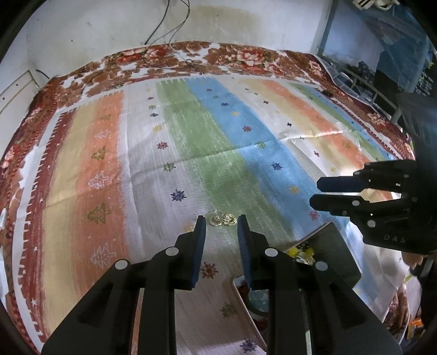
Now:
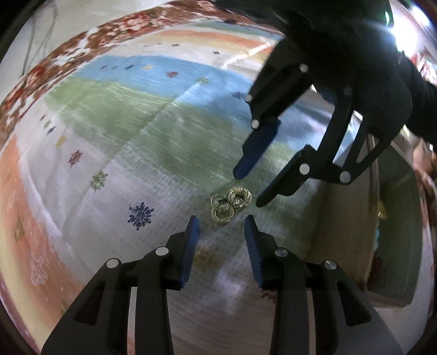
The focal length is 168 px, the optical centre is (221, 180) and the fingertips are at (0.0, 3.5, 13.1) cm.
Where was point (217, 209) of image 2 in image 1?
[214, 217]
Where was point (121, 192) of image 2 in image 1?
[176, 180]
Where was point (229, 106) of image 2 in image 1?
[263, 170]
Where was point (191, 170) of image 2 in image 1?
[217, 193]
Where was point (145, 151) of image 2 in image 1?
[201, 169]
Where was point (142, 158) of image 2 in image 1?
[197, 171]
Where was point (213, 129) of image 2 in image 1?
[243, 179]
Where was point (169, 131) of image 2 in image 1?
[220, 166]
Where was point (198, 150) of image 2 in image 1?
[227, 185]
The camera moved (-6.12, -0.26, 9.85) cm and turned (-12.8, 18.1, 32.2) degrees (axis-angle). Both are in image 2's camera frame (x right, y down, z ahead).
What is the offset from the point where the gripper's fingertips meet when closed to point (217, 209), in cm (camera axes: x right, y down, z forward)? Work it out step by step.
Same point in image 1: (214, 217)
Lens distortion: small
Without the rotation = (214, 217) rotated by (12.8, -18.1, -32.2) degrees = (173, 194)
Shift in x = 173 − 217 = -44 px
Pixels from centre = 173 − 221 = -48 px
Depth = (focal length × move right − pixels from centre × move ahead) ÷ shift = (168 × (-6.12) − (-48) × 9.85) ÷ (-44) = (-1028.16 − (-472.8)) ÷ (-44) = -555.36 ÷ (-44) = 12.6 cm
Right of the camera = (x − centre x) × depth ÷ focal length = (217 − 221) × 12.6 ÷ 168 = -0.3 cm
Down from the camera = (y − centre y) × depth ÷ focal length = (209 − 180) × 12.6 ÷ 168 = 2.2 cm
From the fingertips = (right, down, depth) − fingertips = (-0.3, 2.2, 12.6) − (0.0, 3.5, 13.1) = (-0.3, -1.3, -0.5) cm
Is that point where the fingertips would close? maybe
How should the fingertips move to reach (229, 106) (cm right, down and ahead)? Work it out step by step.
Same point in image 1: (263, 170)
Lens distortion: small
Without the rotation = (263, 170) rotated by (12.8, -18.1, -32.2) degrees = (190, 126)
Shift in x = 190 − 229 = -39 px
Pixels from centre = 190 − 221 = -31 px
Depth = (focal length × move right − pixels from centre × move ahead) ÷ shift = (168 × (-6.12) − (-31) × 9.85) ÷ (-39) = (-1028.16 − (-305.35)) ÷ (-39) = -722.81 ÷ (-39) = 18.5 cm
Right of the camera ≈ 0.9 cm
Down from the camera ≈ -8.7 cm
From the fingertips = (right, down, depth) − fingertips = (0.9, -8.7, 18.5) − (0.0, 3.5, 13.1) = (0.9, -12.2, 5.4) cm
Is that point where the fingertips would close? no
